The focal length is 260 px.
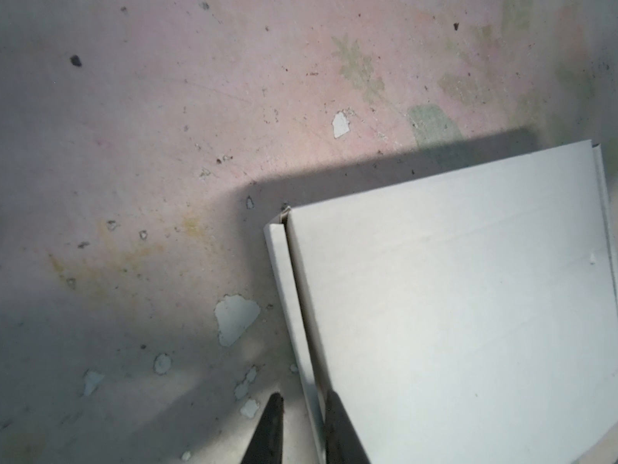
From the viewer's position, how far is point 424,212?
114mm

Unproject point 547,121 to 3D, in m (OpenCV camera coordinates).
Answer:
(0.172, -0.074, 0.201)

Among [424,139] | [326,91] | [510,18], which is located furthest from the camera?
[510,18]

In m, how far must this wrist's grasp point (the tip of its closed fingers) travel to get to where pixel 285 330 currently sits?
0.03

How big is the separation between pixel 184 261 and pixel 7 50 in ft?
0.29

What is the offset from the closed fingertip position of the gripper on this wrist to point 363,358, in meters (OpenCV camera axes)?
(0.025, -0.013, 0.008)

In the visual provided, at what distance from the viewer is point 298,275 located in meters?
0.09

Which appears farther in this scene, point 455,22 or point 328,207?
point 455,22

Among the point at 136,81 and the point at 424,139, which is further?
the point at 424,139

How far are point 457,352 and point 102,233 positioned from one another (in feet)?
0.51

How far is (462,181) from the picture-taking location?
0.12 meters

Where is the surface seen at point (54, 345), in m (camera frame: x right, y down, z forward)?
(-0.091, 0.038, 0.086)

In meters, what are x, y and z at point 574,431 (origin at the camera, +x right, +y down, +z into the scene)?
(0.146, 0.102, 0.139)

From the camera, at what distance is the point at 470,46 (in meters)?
0.18

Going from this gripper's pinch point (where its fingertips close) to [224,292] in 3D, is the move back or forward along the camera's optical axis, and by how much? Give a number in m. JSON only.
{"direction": "forward", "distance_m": 0.019}

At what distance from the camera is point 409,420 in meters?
0.10

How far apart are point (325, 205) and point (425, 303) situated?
5.9 centimetres

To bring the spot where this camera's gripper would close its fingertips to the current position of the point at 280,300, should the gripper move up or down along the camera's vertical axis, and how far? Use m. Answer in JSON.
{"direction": "up", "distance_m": 0.029}

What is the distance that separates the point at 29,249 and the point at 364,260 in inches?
4.72

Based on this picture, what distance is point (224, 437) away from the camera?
4.05 inches

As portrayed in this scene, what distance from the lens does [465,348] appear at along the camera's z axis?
0.12m

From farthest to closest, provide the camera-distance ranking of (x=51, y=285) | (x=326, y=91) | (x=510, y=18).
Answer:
1. (x=510, y=18)
2. (x=326, y=91)
3. (x=51, y=285)

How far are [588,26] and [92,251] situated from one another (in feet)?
1.20

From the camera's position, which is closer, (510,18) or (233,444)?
(233,444)

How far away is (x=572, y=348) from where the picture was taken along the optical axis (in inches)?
5.67

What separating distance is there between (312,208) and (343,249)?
0.02 metres

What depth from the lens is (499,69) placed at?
186 millimetres
